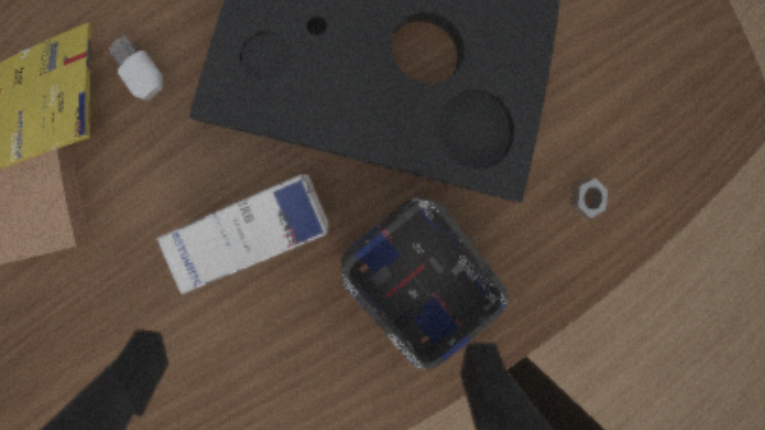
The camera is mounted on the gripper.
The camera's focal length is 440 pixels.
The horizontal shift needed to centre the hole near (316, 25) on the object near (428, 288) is 136 mm.
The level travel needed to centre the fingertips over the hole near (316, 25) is 120 mm.
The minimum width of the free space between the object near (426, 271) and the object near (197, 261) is 17 mm.
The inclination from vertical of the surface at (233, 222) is 90 deg.
